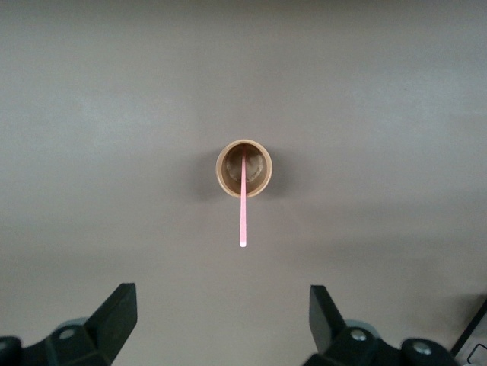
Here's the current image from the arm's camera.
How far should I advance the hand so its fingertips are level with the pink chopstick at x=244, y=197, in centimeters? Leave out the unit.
25.3
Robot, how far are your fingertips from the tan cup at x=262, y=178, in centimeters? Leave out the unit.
30.0
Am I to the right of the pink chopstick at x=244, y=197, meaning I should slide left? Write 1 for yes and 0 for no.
0
